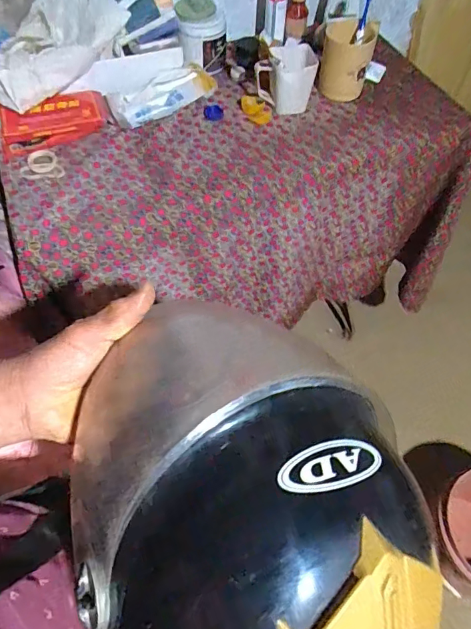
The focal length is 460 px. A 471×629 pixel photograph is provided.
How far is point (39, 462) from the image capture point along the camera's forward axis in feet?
1.95

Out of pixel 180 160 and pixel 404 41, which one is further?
pixel 404 41

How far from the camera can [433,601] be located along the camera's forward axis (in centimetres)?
23.8

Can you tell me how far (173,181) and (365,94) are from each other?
1.350 ft

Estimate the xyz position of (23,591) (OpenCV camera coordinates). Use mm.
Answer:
(-153, 199, 332)

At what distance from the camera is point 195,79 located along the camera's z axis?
2.670 feet

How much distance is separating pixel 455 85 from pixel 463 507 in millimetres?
1223

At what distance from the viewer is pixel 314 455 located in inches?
9.47

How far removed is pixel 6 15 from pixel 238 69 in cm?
41.2

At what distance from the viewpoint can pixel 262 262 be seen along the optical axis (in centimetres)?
88.0

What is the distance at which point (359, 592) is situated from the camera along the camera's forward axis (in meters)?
0.21

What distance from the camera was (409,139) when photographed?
765 mm

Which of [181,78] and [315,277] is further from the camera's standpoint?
[315,277]

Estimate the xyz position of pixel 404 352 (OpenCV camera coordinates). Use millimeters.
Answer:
(629, 143, 1717)

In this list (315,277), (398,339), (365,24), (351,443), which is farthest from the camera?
(398,339)

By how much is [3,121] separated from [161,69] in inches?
11.24

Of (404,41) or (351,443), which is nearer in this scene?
(351,443)

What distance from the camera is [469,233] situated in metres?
1.64

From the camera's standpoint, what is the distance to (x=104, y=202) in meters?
0.70

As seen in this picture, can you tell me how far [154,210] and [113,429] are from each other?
0.42 m

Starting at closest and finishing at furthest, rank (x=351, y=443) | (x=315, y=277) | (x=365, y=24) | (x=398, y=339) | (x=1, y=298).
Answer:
1. (x=351, y=443)
2. (x=1, y=298)
3. (x=365, y=24)
4. (x=315, y=277)
5. (x=398, y=339)

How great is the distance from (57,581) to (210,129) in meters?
0.70

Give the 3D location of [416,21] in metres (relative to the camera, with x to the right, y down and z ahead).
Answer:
(0.461, -0.747, 1.176)
